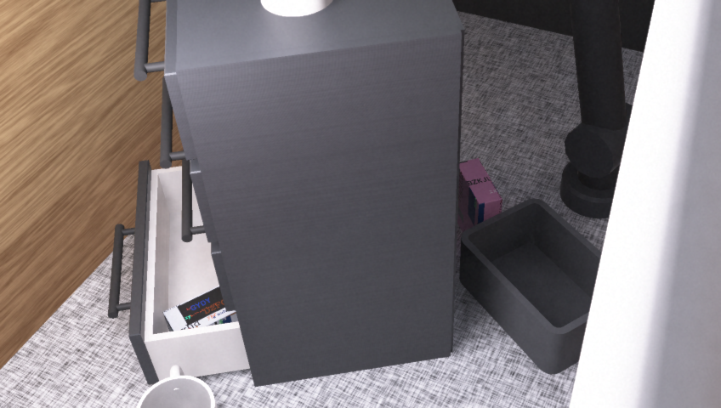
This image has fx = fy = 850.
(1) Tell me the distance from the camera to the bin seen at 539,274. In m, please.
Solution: That's 0.993 metres.
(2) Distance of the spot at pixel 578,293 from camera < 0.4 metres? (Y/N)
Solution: N
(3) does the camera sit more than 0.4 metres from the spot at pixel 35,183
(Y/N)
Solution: Y
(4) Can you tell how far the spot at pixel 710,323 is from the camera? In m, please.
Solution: Around 0.274 metres.
